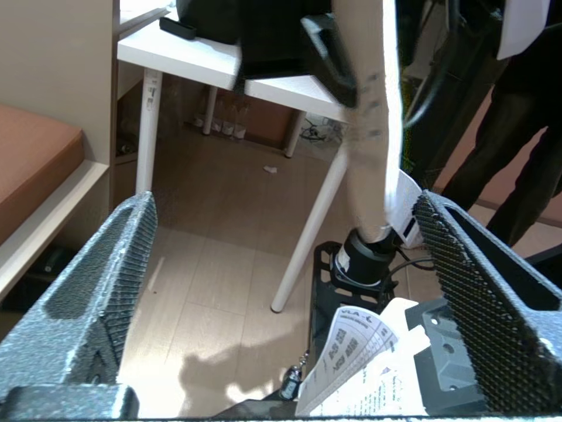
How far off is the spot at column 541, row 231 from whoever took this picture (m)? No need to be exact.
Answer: 2.22 m
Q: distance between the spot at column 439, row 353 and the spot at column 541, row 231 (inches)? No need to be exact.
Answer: 92 in
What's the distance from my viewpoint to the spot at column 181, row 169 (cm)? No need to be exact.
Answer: 167 cm
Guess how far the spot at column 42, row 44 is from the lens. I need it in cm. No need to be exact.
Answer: 74 cm
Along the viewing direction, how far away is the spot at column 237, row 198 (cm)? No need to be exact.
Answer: 164 cm
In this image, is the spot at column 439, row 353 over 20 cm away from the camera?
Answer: Yes
